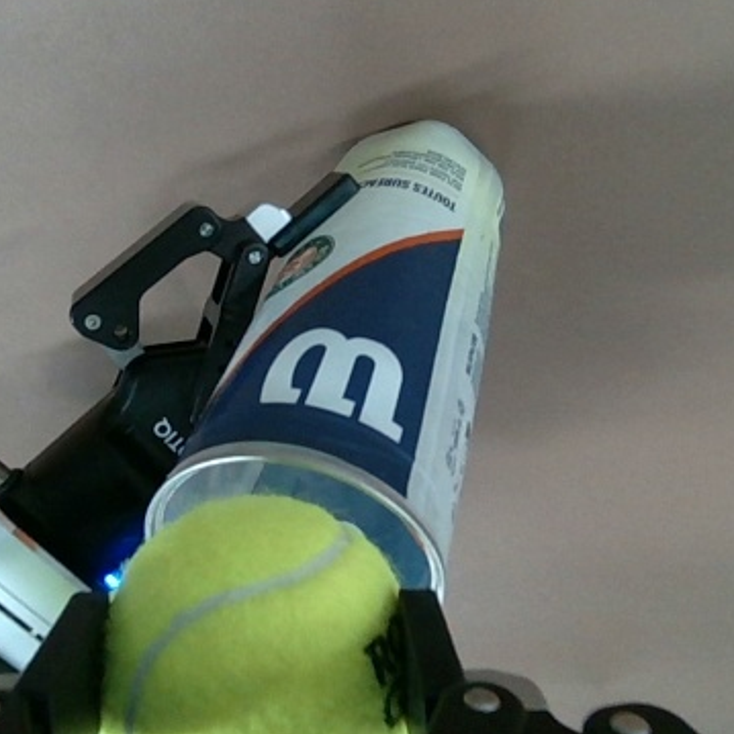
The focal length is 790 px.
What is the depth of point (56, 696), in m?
0.122
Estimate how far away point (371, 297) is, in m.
0.223
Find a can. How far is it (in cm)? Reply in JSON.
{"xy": [344, 403], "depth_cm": 18.8}
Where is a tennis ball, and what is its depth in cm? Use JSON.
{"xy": [248, 710], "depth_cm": 13.0}
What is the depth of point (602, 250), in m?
0.343
